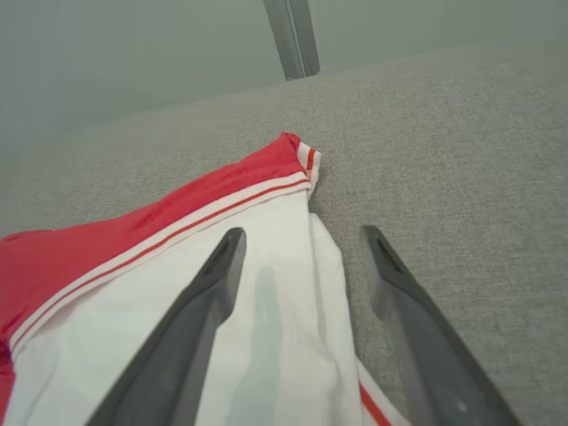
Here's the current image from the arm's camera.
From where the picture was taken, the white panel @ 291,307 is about 12 cm away.
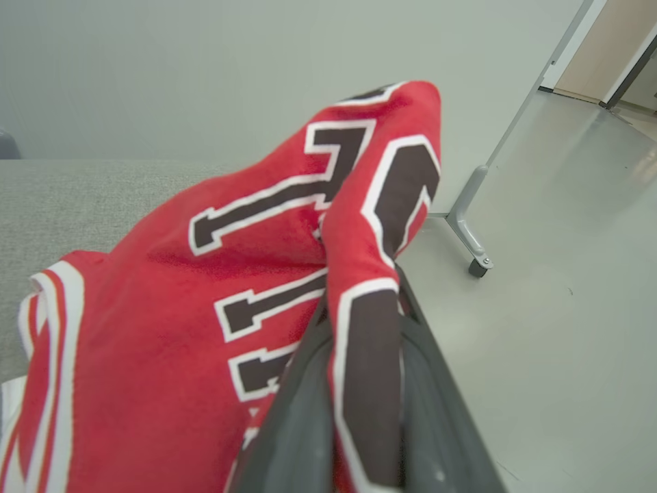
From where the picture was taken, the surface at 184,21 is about 47 cm away.
